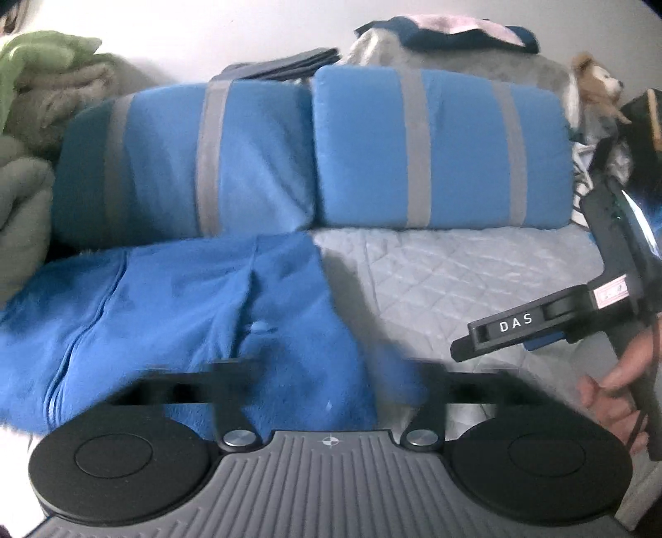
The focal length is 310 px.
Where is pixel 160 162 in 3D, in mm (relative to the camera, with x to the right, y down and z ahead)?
(-301, -203, 453)

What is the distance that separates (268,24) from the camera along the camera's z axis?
613 mm

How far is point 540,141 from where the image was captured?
0.481m

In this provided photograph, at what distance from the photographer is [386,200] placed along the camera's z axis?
52.3 cm

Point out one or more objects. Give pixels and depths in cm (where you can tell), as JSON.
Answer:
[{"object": "stuffed toy", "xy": [596, 91]}, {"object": "quilted grey bed cover", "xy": [455, 272], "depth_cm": 42.5}, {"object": "blue garment", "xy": [186, 315], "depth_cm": 27.2}]

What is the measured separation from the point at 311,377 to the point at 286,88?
0.521 m

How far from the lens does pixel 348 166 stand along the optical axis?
50.9 centimetres

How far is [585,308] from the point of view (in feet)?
0.432

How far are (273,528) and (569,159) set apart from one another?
76.7 centimetres

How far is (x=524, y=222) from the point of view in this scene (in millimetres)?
531

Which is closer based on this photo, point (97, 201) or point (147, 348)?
point (147, 348)

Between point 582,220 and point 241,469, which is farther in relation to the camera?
point 582,220

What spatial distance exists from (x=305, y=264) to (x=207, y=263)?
119mm

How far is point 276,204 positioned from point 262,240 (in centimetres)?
13.3

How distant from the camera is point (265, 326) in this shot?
0.788 feet

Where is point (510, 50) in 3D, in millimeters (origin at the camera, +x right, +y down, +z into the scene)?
(439, -556, 494)

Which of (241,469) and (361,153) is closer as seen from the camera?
(241,469)

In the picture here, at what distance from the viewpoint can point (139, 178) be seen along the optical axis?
45.1 centimetres
